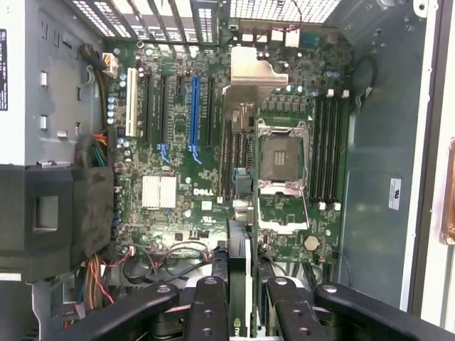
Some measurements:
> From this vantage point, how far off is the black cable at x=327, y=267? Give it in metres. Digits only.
0.399
